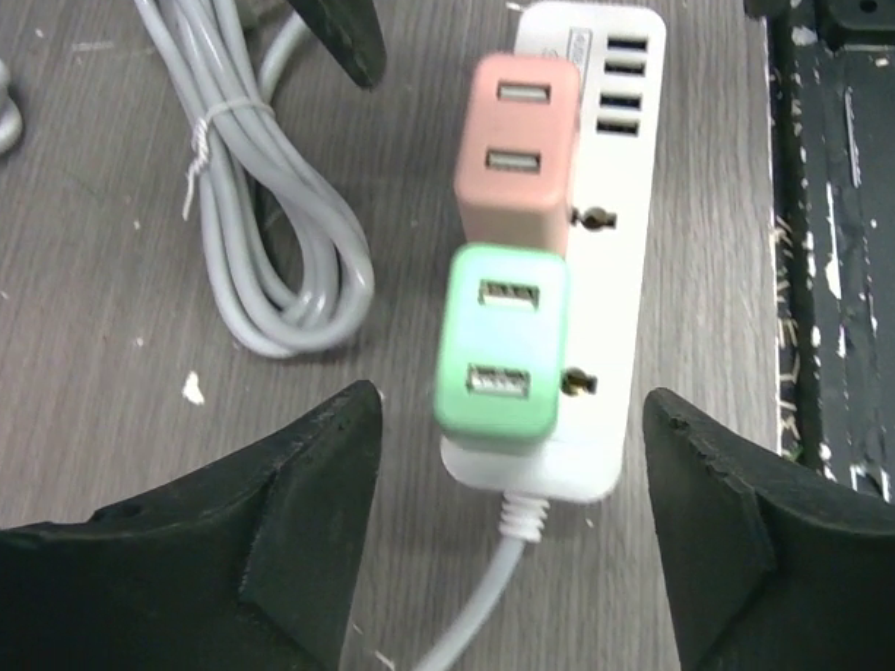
Scanning the photo from top to bottom, do you reach the pink plug located at <519, 152> before the green plug located at <501, 342>?

yes

To blur out the strip located at <611, 262> for privacy, which half of the image should I blur, left or right?

right

